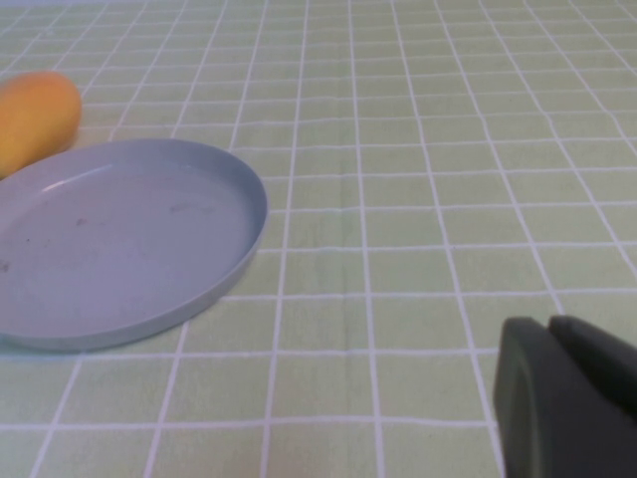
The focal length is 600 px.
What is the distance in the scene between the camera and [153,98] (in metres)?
0.531

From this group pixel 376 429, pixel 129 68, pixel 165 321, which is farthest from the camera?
pixel 129 68

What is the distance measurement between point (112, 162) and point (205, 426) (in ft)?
0.762

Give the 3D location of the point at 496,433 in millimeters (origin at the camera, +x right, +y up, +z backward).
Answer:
(79, -80, -267)

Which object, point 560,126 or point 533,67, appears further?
point 533,67

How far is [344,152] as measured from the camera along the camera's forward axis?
17.48 inches

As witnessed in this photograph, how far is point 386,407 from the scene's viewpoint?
279 millimetres

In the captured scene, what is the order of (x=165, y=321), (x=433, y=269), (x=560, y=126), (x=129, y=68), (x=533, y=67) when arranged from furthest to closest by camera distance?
(x=129, y=68), (x=533, y=67), (x=560, y=126), (x=433, y=269), (x=165, y=321)

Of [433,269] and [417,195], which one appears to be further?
[417,195]

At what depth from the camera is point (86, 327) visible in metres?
0.320

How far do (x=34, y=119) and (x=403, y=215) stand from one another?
0.269m

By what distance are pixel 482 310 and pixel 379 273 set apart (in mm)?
60

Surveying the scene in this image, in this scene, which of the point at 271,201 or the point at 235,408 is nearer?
the point at 235,408

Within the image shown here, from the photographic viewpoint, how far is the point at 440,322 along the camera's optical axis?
1.036ft

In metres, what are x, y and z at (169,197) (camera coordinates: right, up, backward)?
(-0.098, 0.036, -0.405)

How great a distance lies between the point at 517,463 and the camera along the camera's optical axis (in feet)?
0.240

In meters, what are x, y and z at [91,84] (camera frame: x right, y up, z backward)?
(-0.208, 0.155, -0.561)

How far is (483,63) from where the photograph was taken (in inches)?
21.52

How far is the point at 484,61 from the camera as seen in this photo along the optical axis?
0.550 meters

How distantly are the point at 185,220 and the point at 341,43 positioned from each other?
0.304 m

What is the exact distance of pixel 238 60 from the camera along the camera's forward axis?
583 millimetres

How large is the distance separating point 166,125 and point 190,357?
24.8 cm
